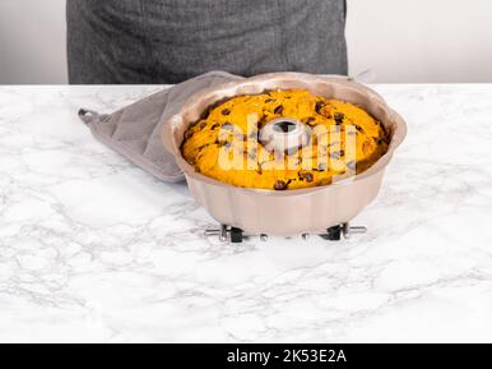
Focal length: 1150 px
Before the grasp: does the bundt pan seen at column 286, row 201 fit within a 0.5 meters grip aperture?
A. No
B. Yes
B.
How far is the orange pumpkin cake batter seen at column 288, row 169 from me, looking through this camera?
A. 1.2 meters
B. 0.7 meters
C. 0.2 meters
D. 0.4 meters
A.
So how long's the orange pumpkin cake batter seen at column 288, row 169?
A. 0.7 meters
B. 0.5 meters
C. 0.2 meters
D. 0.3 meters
C.
